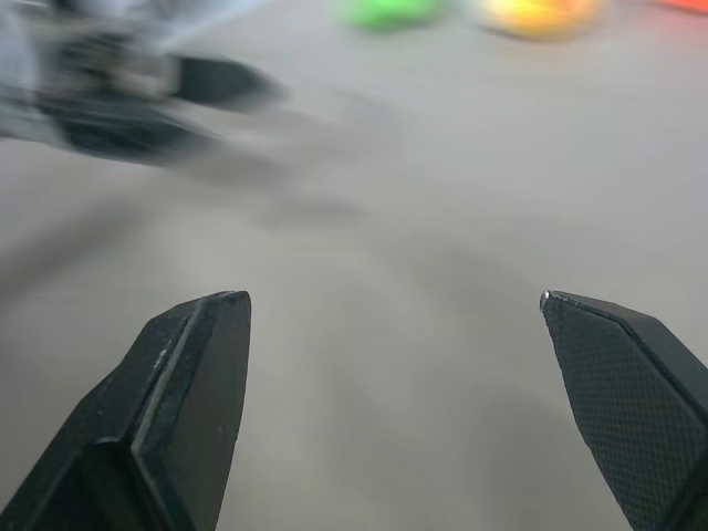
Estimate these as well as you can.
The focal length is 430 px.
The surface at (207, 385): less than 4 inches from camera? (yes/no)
yes
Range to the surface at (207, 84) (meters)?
0.252 meters
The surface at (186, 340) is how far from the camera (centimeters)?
6.8 centimeters
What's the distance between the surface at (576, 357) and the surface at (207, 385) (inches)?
2.8 inches
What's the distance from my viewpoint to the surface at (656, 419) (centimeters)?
6.4 centimeters
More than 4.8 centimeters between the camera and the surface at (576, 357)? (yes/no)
yes
